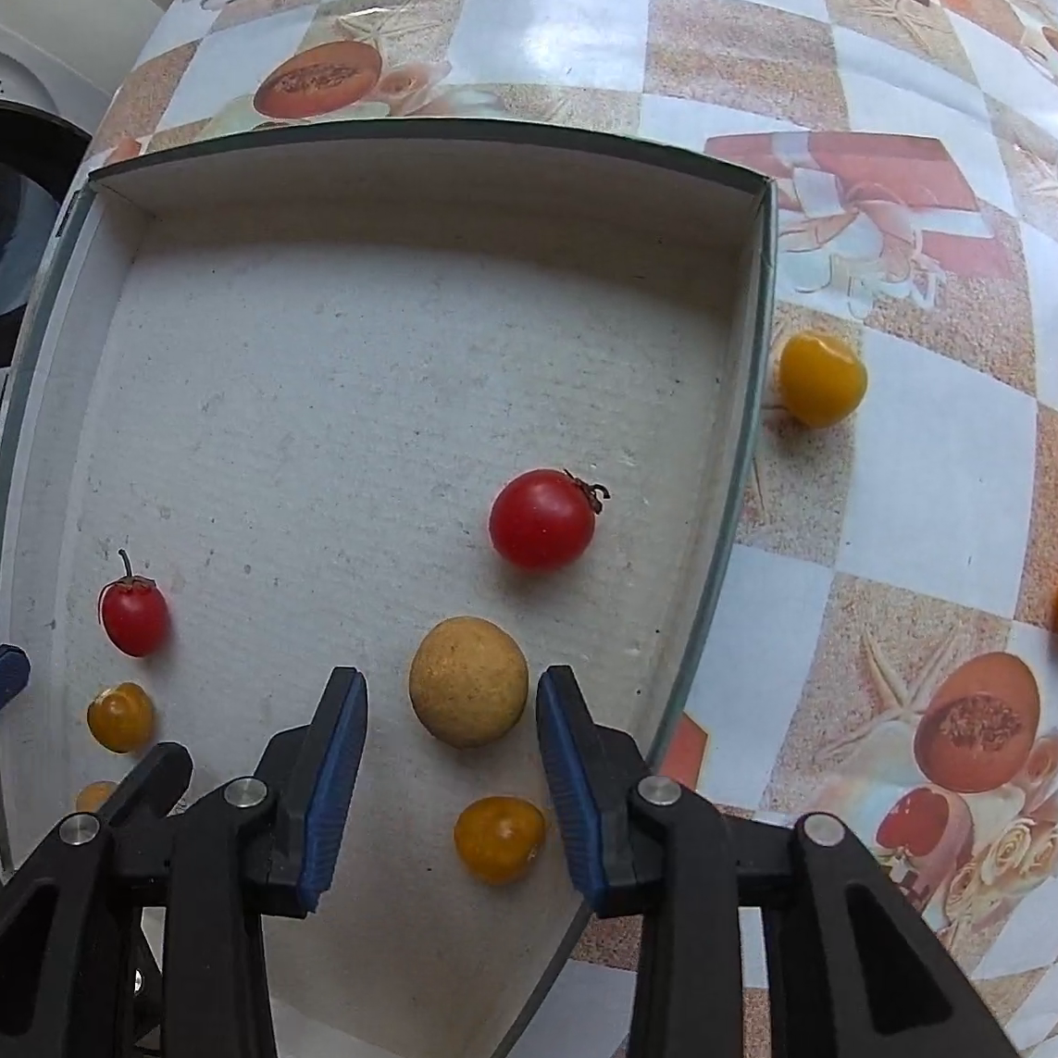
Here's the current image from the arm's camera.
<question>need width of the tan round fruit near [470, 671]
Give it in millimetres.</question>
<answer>about 27 millimetres</answer>
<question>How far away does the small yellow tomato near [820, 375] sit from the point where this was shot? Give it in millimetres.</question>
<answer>about 98 millimetres</answer>
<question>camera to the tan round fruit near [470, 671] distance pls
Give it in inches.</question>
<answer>about 4.6 inches</answer>
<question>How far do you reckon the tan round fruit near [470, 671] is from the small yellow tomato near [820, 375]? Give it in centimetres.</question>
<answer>about 9.9 centimetres</answer>
